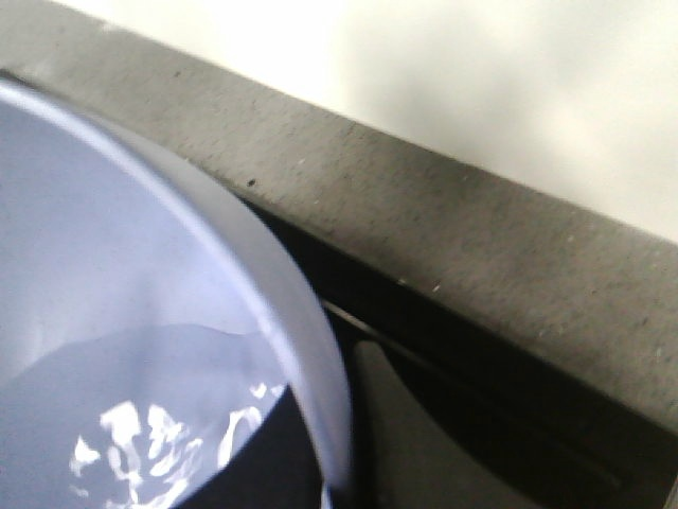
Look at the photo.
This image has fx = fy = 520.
Q: Between the point at [217, 360] and the point at [516, 466], what's closest to the camera?
Options: the point at [516, 466] | the point at [217, 360]
A: the point at [217, 360]
Q: Of the point at [102, 463] and the point at [528, 378], is the latter farther from the camera?
Options: No | Yes
A: Yes
Q: How far does the point at [36, 170] lie from the point of view of this shot?
Options: 121 mm | 263 mm
A: 121 mm
Q: Is the point at [55, 446] farther from the camera than the point at [414, 491]?
Options: Yes | No
A: Yes
